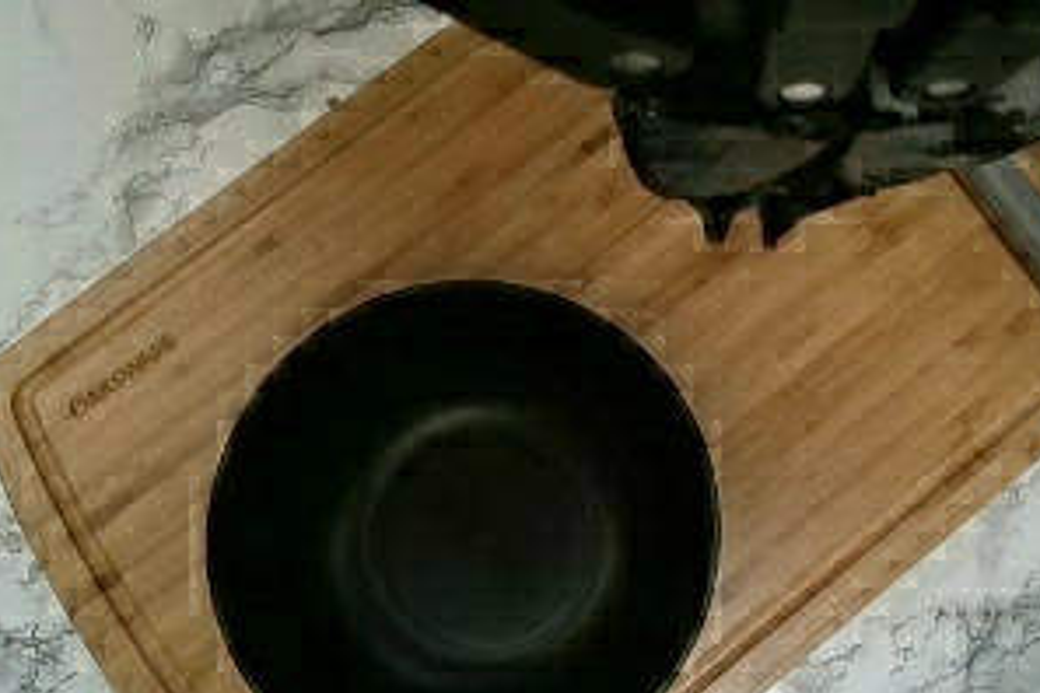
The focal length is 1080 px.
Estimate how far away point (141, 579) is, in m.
0.419
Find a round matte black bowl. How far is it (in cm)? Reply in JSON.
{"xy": [463, 509], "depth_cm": 41.5}
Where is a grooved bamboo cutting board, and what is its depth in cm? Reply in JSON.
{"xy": [877, 358], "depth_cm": 42.9}
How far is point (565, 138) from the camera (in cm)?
45.2
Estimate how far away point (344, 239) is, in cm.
44.8
